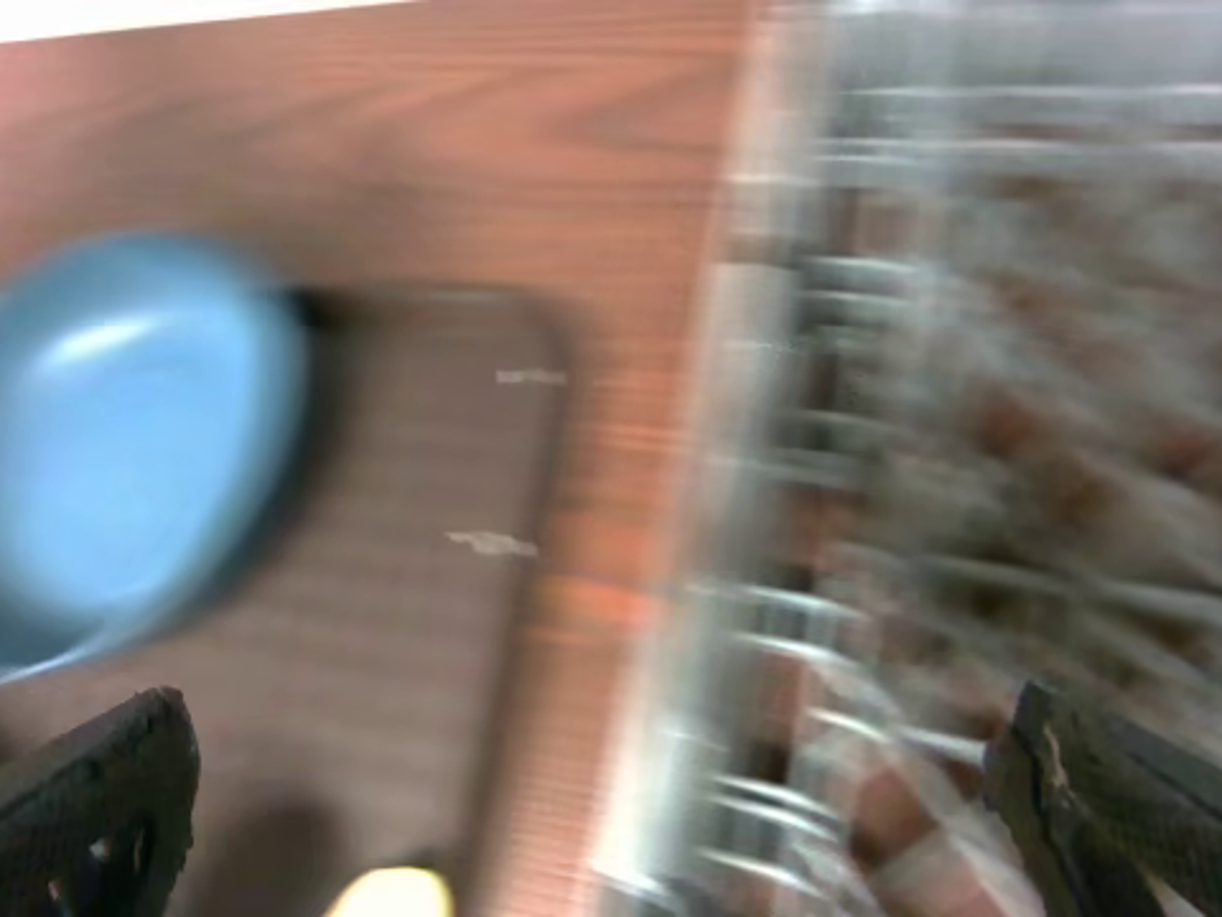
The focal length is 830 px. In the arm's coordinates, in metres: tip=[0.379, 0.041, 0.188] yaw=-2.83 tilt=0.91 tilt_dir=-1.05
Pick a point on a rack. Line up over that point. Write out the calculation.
Rack: at (1103, 383)
Going straight down, the gripper lands at: (737, 822)
Gap right in the picture ≈ 0.134 m
Gap up in the picture ≈ 0.138 m
Picture right, in the arm's axes = (cos(yaw), sin(yaw)) = (cos(-2.83), sin(-2.83)) = (-0.952, -0.307)
Picture up, in the arm's axes = (-sin(yaw), cos(yaw)) = (0.307, -0.952)
Move = gap right * picture right + gap up * picture up = 0.134 * (-0.952, -0.307) + 0.138 * (0.307, -0.952) = (-0.085, -0.173) m
New position = tip + move = (0.379, 0.041) + (-0.085, -0.173) = (0.294, -0.132) m
Distance to move = sqrt((-0.085)^2 + (-0.173)^2) = 0.193 m
Lined up before moving (within 0.02 m)? 0.193 >= 0.02, so no
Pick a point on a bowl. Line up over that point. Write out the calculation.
Bowl: at (100, 436)
Going straight down, the gripper lands at: (737, 822)
Gap right in the picture ≈ -0.290 m
Gap up in the picture ≈ 0.169 m
Picture right, in the arm's axes = (cos(yaw), sin(yaw)) = (cos(-2.83), sin(-2.83)) = (-0.952, -0.307)
Picture up, in the arm's axes = (-sin(yaw), cos(yaw)) = (0.307, -0.952)
Move = gap right * picture right + gap up * picture up = -0.290 * (-0.952, -0.307) + 0.169 * (0.307, -0.952) = (0.328, -0.072) m
New position = tip + move = (0.379, 0.041) + (0.328, -0.072) = (0.707, -0.031) m
Distance to move = sqrt(0.328^2 + (-0.072)^2) = 0.336 m
Lined up before moving (within 0.02 m)? 0.336 >= 0.02, so no
